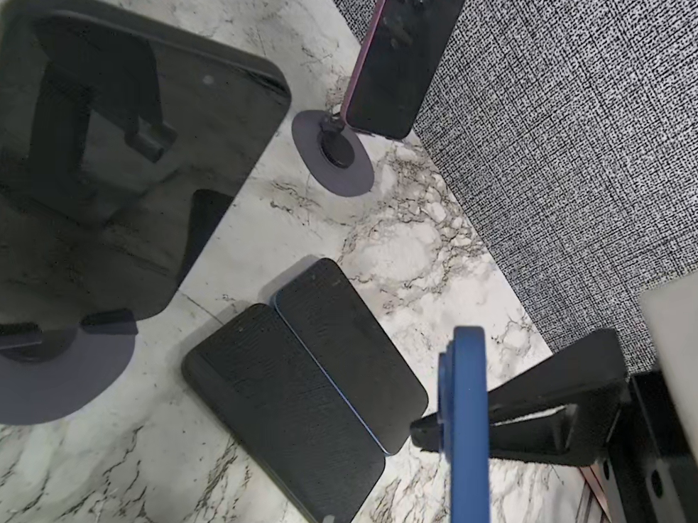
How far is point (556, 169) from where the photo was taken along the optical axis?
1.816 feet

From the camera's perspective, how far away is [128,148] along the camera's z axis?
0.546ft

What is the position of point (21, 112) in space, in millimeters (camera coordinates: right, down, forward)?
(-78, -33, 146)

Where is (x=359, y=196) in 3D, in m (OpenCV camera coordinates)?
(0.015, -0.055, 0.464)

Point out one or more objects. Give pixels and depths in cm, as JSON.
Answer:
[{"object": "round grey stand", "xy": [2, 379], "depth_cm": 26.1}, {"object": "big dark phone", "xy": [113, 159], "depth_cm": 16.8}, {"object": "blue phone", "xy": [469, 452], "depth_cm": 8.5}]

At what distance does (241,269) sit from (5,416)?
14.7 cm

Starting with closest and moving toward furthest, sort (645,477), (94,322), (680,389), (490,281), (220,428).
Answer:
(680,389)
(645,477)
(94,322)
(220,428)
(490,281)

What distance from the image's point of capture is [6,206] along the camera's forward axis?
0.558 ft

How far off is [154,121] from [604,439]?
177 mm

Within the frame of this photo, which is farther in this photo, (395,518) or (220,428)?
(395,518)

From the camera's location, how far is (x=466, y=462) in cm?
8.4

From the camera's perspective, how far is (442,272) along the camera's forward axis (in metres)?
0.493

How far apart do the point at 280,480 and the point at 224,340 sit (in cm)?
8.8

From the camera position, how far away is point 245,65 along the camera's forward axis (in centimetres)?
15.6

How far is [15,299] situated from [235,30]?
315 mm

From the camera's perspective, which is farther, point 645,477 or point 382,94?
point 382,94

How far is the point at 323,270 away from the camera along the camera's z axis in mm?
388

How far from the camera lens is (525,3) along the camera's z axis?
512mm
